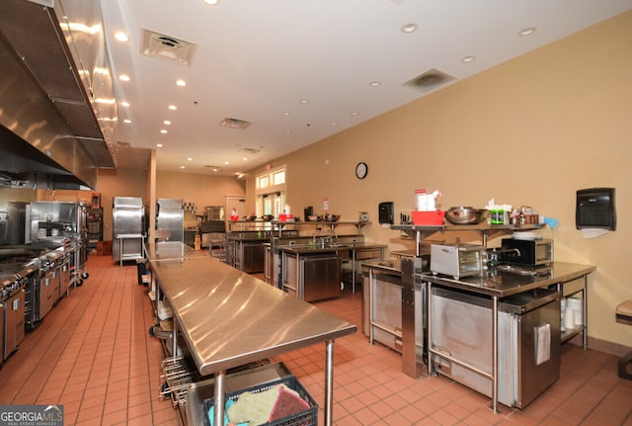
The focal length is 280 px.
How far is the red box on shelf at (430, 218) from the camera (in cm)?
235.9
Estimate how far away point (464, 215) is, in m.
2.467
